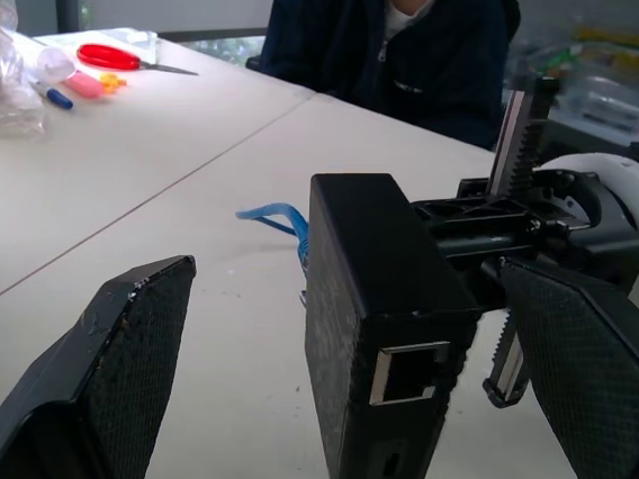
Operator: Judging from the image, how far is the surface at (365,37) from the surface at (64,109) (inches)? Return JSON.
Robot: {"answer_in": 22.0}
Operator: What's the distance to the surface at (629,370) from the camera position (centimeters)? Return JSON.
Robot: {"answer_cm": 6.3}
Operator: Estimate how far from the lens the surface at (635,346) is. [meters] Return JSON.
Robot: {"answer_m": 0.064}
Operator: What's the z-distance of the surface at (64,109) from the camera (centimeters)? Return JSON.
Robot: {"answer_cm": 46.5}
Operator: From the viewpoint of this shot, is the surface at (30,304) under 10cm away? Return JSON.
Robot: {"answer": false}
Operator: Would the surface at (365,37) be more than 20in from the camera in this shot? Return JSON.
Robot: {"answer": true}
